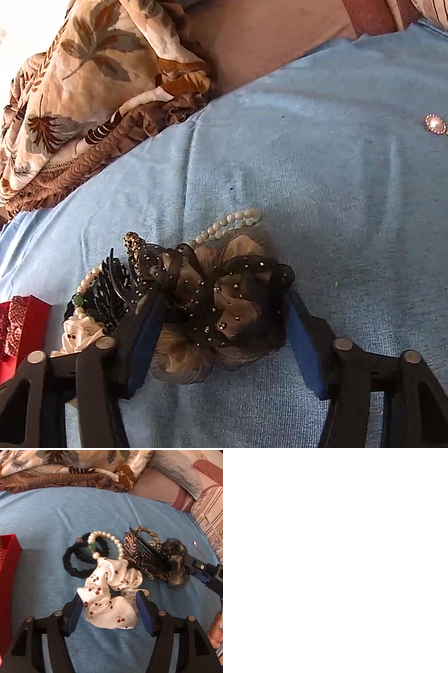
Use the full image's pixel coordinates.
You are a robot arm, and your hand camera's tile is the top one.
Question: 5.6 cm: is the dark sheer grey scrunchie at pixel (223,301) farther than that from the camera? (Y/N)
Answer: Y

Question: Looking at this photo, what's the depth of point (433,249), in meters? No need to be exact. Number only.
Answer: 0.10

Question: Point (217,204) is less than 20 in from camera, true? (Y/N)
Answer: Y

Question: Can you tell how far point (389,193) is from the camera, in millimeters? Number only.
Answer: 135

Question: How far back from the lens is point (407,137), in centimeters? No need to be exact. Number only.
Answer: 15

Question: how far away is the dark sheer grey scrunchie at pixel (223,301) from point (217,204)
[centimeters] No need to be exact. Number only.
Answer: 11

